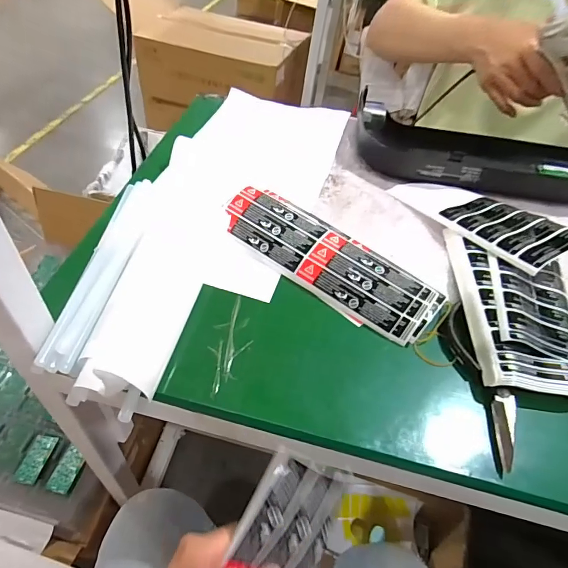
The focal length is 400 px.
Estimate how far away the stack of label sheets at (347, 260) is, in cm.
45.2
